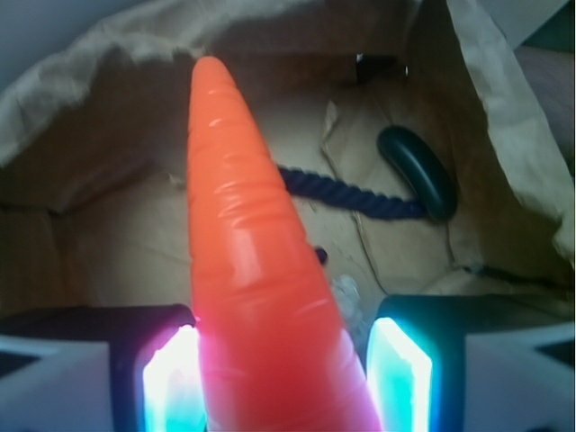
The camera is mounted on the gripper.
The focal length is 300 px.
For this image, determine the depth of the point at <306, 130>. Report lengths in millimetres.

The range from the camera to the point at <306, 130> is 237 millimetres.

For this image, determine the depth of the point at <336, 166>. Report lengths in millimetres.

The range from the camera to the point at <336, 166> is 230 millimetres.

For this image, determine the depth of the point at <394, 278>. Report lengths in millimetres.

The range from the camera to the point at <394, 278> is 213 millimetres.

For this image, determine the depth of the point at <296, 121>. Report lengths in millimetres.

The range from the camera to the point at <296, 121> is 239 millimetres.

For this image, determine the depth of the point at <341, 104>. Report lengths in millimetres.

The range from the camera to the point at <341, 104> is 242 millimetres.

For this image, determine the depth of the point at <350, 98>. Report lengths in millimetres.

The range from the camera to the point at <350, 98> is 242 millimetres.

